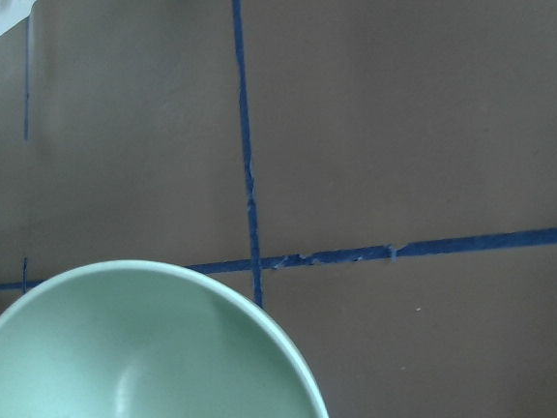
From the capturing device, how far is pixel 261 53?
1.360 ft

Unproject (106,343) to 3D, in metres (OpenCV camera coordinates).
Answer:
(-0.073, 0.057, 0.190)

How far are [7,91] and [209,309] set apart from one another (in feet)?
2.265

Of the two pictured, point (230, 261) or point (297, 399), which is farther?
point (230, 261)

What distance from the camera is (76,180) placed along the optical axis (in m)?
0.575

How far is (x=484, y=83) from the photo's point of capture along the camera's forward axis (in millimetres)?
299

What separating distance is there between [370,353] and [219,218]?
187mm

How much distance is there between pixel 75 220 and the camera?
56.9 centimetres

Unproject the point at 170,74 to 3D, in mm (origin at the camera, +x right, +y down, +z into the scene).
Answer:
(-116, -144, 486)

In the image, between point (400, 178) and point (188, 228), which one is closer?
point (400, 178)

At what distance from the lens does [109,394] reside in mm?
193

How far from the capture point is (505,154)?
11.35 inches

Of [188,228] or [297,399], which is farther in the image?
[188,228]

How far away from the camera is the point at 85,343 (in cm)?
18.8

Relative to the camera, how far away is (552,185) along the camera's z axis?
27.1 cm

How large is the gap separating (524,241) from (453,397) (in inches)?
4.46

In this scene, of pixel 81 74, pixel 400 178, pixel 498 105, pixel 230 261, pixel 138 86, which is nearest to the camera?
pixel 498 105

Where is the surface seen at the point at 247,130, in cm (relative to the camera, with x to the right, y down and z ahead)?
(-2.9, -7.3, 41.7)

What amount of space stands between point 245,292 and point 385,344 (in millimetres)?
136

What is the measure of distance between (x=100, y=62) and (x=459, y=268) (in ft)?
1.606

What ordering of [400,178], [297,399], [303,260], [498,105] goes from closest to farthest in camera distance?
[297,399] < [498,105] < [400,178] < [303,260]

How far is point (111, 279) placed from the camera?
7.06 inches

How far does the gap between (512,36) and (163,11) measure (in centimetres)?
36.5
